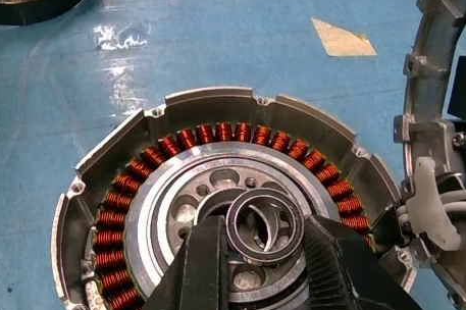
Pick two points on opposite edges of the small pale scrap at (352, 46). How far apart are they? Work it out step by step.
Physical span ≈ 2.8 cm
Edge pixels: (319, 36), (374, 54)
Span in the image = √((374 − 319)² + (54 − 36)²) = 58 px
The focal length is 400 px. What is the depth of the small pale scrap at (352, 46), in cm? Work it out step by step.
Depth = focal length × physical span ÷ span in the image = 400 × 2.8 ÷ 58 = 19.3 cm
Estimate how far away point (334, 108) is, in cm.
17.5
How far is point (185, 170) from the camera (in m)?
0.112
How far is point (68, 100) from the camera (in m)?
0.166
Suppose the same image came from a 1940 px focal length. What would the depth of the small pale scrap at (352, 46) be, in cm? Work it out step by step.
Depth = focal length × physical span ÷ span in the image = 1940 × 2.8 ÷ 58 = 93.7 cm
